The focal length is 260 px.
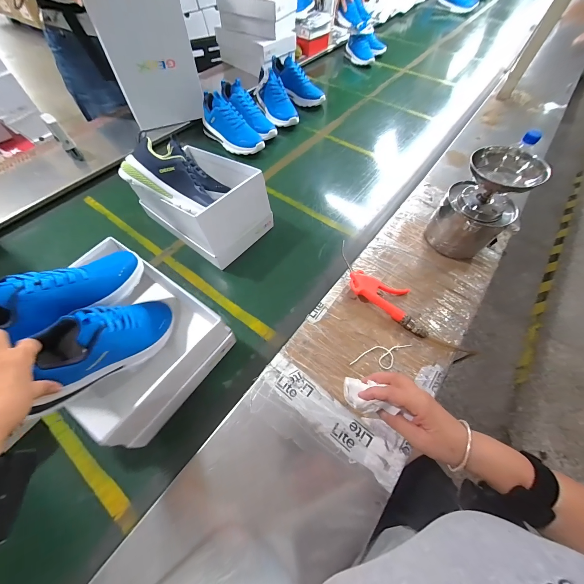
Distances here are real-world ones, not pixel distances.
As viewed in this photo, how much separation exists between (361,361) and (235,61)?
1410 mm

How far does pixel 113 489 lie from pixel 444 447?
0.48 meters

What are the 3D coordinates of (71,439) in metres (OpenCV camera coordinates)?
(-0.366, 0.245, 0.425)

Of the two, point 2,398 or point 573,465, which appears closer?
point 2,398

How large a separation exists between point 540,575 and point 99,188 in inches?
41.70

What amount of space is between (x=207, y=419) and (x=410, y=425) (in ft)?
1.04

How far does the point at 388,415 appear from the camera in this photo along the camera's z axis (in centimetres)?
33.5

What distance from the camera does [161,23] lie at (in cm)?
70.9

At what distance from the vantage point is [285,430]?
42.4 centimetres

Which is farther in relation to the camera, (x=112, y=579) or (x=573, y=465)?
(x=573, y=465)

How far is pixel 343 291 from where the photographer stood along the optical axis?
55.7 cm

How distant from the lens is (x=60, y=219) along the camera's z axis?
0.70 m

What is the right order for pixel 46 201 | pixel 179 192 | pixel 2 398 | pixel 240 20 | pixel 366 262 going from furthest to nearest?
pixel 240 20
pixel 46 201
pixel 366 262
pixel 179 192
pixel 2 398

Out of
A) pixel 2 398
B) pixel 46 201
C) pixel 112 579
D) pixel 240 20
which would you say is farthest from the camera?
pixel 240 20

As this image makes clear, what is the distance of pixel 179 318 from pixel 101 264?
17.6cm

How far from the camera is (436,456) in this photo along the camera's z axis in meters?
0.30

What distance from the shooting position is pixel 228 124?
82.0cm

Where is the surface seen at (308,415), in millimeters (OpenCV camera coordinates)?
(28, 208, 432)

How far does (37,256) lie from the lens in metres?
0.66

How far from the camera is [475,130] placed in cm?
95.4

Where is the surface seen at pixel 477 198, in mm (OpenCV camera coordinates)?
(398, -201, 549)

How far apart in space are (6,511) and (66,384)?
127 mm

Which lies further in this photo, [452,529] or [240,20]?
[240,20]
